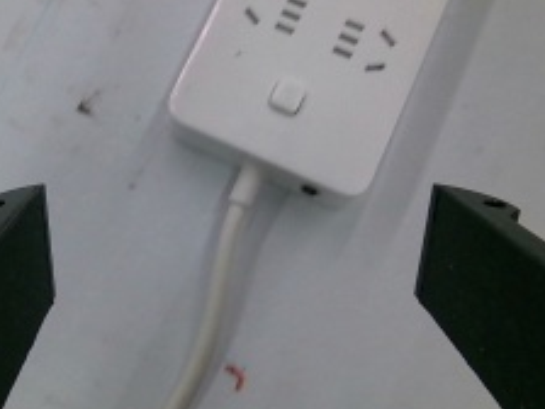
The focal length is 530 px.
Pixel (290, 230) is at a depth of 234 mm.
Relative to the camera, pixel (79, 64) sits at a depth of 236 mm.
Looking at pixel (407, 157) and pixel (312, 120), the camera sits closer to pixel (312, 120).
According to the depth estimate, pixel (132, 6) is 243 mm from the camera.
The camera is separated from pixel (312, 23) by 220 mm.
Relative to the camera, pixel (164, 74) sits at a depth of 239 mm.
